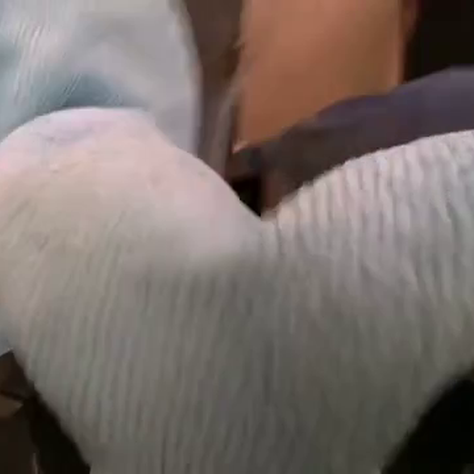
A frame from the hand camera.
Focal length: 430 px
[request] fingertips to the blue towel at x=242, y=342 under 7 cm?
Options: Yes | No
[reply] Yes
